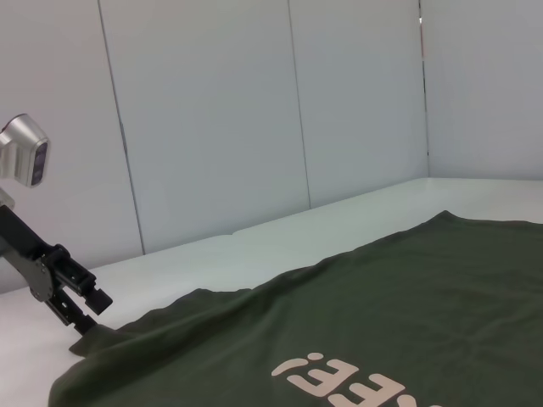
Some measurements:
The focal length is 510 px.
1. closest to cam between the spot at pixel (203, 125) and the spot at pixel (290, 382)? Format: JSON
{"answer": "spot at pixel (290, 382)"}
2. How much distance separates the camera from the spot at pixel (339, 156)? Use centimeters. Format: JSON
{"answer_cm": 117.1}
3. How far is the spot at pixel (137, 196) from me, looking through this camera? Use centimeters. Format: JSON
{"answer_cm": 90.0}
4. Could you figure out which of the spot at pixel (433, 206) and the spot at pixel (105, 80) is farther away? Format: JSON
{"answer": "spot at pixel (433, 206)"}
5. Estimate the camera's range to the spot at pixel (170, 249). Use centimeters. Format: JSON
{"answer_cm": 91.6}
6. Find the distance between the spot at pixel (433, 206) and the spot at pixel (170, 249). Use centimeters. Format: JSON
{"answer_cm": 49.9}
